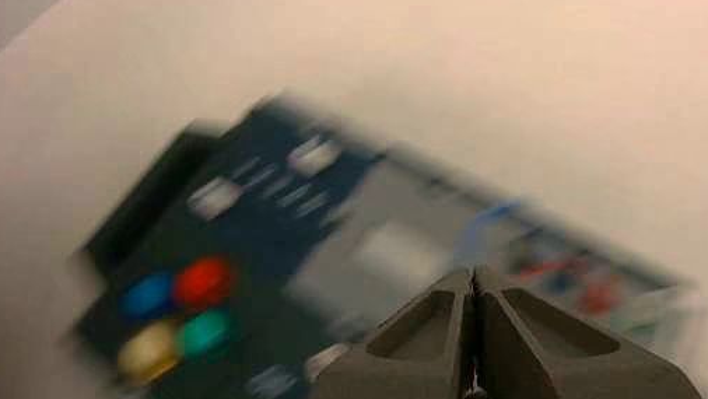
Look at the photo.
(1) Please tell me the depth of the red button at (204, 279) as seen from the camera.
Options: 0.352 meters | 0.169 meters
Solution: 0.352 meters
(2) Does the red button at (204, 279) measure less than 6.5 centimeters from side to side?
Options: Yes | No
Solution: Yes
